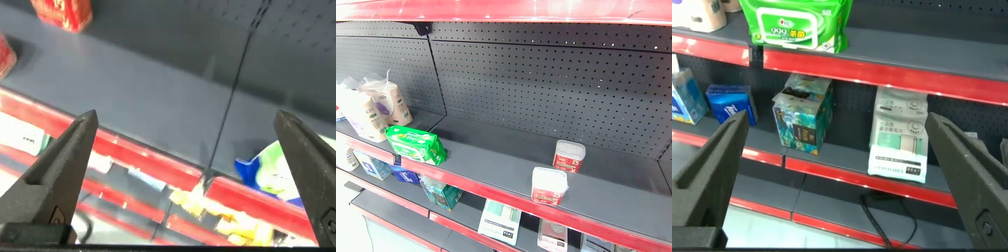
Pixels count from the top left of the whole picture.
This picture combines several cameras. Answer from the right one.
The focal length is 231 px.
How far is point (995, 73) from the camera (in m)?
0.419
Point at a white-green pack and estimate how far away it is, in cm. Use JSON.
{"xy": [899, 140], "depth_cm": 72.7}
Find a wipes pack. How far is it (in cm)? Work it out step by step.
Location: (797, 24)
Edges: (748, 27), (845, 27)
Apparent size = 845 - 748 = 97 px
True size ≈ 19.0 cm
Distance = focal length × true size / apparent size = 231 × 19.0 / 97 = 45.2 cm
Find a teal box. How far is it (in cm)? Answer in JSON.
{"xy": [803, 115], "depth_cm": 65.3}
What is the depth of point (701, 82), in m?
1.015
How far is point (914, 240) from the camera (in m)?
0.989
